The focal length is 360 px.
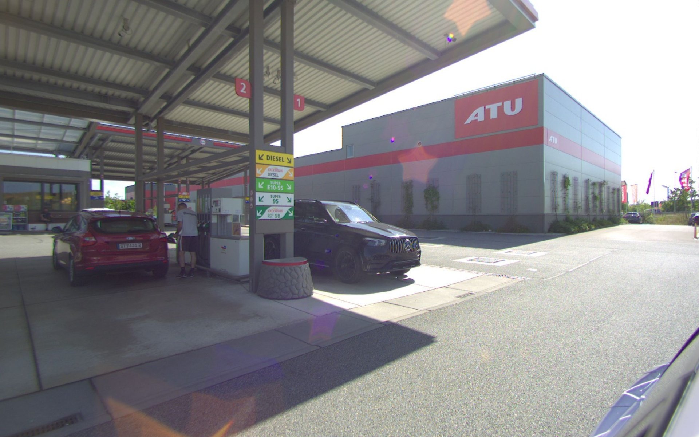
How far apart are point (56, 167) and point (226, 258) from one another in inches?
840

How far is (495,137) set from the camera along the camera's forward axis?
2356cm

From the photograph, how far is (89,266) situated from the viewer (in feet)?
21.7

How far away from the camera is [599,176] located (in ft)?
101

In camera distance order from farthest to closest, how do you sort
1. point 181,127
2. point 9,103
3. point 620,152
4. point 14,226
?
point 620,152 → point 14,226 → point 181,127 → point 9,103

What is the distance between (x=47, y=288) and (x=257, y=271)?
4050 mm

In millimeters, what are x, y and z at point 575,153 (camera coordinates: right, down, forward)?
(16342, -4133, 25601)

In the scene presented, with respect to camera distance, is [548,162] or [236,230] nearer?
[236,230]

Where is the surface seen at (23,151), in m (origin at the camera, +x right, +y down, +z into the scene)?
(-19.06, -3.60, 21.40)

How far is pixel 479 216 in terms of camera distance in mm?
24598

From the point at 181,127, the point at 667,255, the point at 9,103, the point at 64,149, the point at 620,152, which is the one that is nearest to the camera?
the point at 9,103

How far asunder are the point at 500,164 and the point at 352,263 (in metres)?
18.9

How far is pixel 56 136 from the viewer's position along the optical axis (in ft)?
66.2

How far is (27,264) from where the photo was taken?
9738mm

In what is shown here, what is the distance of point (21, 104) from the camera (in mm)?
11436

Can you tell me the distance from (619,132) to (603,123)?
24.1 feet

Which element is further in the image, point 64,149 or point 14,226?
point 64,149

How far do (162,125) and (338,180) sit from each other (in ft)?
69.5

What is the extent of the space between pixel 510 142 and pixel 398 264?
734 inches

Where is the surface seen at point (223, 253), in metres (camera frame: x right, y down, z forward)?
(-2.68, 0.83, 7.98)

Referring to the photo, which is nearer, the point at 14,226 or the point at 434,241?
the point at 434,241

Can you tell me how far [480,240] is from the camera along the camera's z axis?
1768 centimetres

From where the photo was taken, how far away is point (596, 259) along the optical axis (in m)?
11.2
